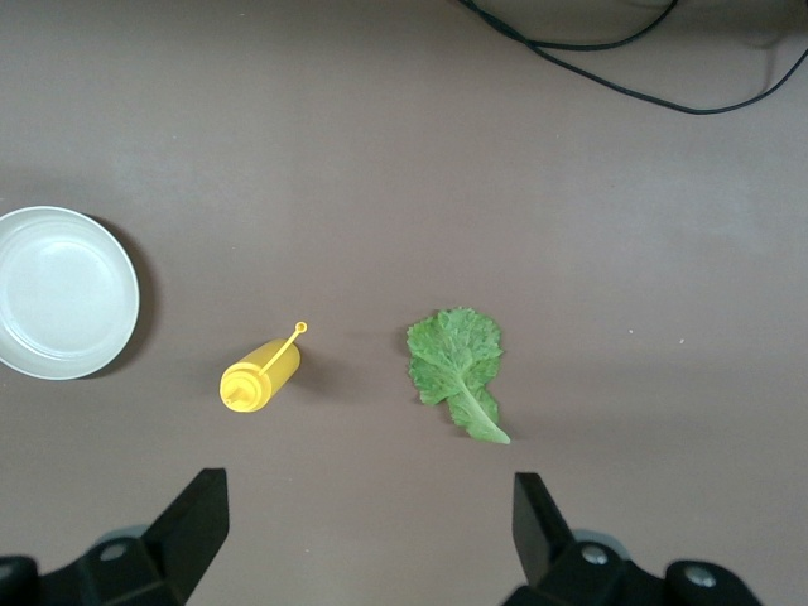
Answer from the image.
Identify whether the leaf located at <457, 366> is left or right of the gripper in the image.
right
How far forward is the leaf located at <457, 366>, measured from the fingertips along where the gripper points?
about 40.1 centimetres
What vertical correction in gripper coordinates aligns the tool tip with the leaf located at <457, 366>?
down by 5.9 centimetres
